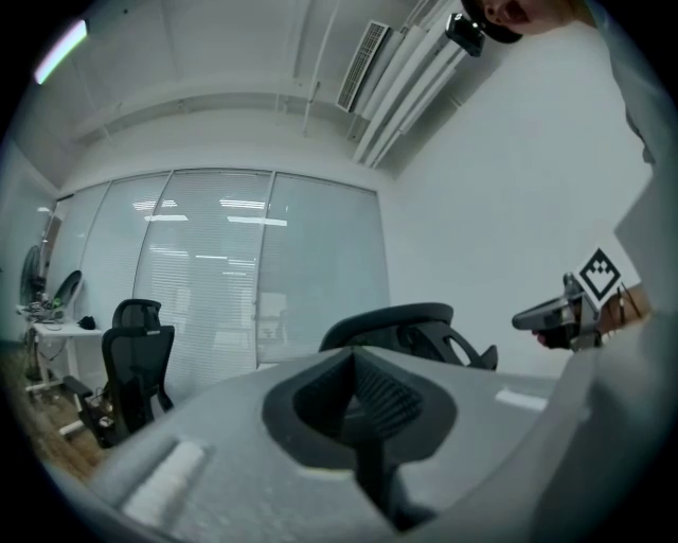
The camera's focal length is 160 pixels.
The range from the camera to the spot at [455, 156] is 98 centimeters.
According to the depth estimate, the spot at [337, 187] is 146 centimeters from the camera.
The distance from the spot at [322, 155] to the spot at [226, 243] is 130 centimeters.
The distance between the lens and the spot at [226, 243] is 101 centimeters.
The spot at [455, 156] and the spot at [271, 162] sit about 161 centimeters from each other.
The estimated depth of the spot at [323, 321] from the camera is 114 centimeters.
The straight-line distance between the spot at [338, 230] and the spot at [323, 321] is 76 centimeters.
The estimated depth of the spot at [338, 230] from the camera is 135 centimeters.
